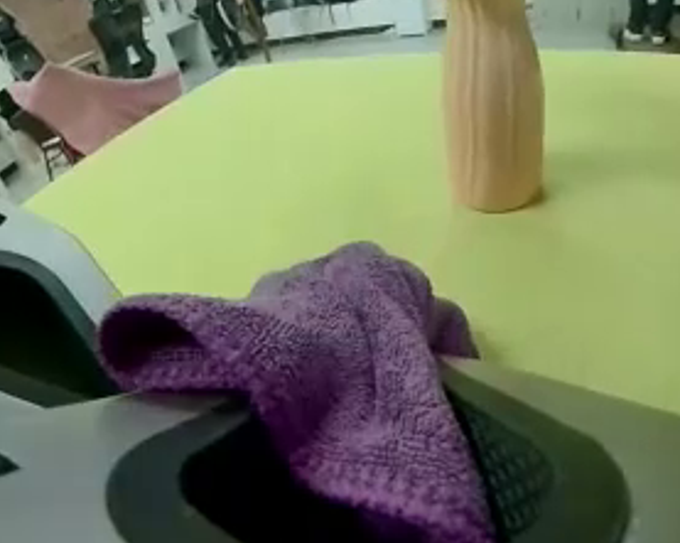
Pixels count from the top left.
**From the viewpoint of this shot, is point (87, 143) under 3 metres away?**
Yep.

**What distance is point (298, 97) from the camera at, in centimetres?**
40.5

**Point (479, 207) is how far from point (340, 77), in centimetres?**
31.1

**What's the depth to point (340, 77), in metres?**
0.422

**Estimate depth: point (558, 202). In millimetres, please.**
194

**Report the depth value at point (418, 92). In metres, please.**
0.339

